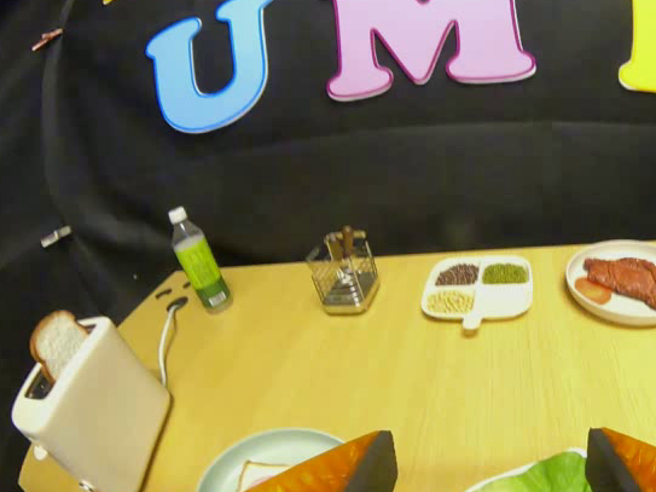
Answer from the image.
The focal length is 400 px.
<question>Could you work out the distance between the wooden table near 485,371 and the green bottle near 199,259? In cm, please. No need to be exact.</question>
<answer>53</answer>
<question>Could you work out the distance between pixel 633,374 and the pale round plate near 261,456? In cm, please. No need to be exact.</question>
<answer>42</answer>
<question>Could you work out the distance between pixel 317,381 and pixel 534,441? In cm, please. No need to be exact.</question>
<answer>28</answer>
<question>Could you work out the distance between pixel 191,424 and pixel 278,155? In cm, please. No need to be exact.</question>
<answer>56</answer>
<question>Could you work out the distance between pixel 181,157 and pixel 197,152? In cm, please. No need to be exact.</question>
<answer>5</answer>
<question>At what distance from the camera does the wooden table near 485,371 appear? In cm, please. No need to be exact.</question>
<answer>41</answer>
